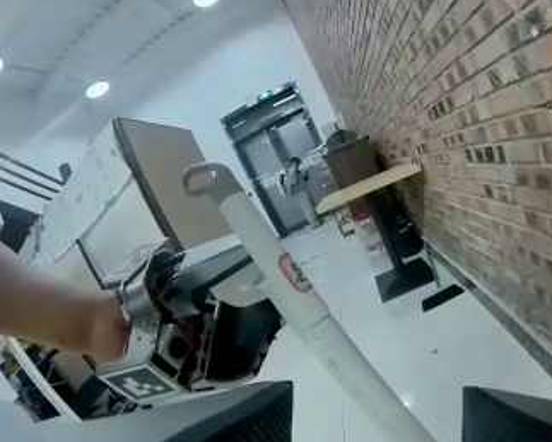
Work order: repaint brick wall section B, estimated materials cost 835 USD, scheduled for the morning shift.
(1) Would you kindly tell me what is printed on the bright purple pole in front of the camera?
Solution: The pole is white, not purple.
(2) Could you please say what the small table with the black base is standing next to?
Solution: The small table is standing next to the brick wall.
(3) The surface at (469,268) or the surface at (491,108), which one's closer?
Solution: surface at (491,108)
(4) In three-dimensional space, how far apart are the long white pole at (286,277) and the surface at (491,108)? (in m) No need to be exact. Just the number.
Solution: 0.6
(5) Does the long white pole at (286,277) lie farther from the camera than the surface at (400,222)? True or false?
Solution: False.
(6) What's the z-distance of the surface at (364,280) from the camera? (in m) No need to be exact. Just the number.
Solution: 1.9
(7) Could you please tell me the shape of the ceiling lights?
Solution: Round
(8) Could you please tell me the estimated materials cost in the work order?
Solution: 835 USD
